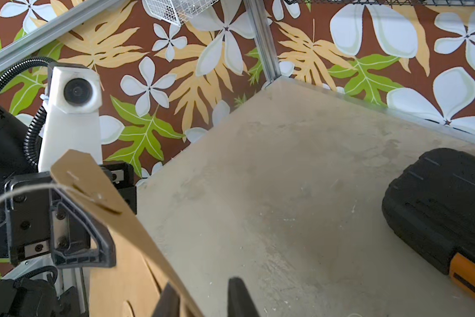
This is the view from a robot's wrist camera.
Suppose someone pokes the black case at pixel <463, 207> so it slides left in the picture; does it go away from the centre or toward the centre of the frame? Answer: Toward the centre
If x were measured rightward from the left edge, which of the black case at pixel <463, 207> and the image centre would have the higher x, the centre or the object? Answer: The object
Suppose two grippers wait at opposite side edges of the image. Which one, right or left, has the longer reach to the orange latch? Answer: Left
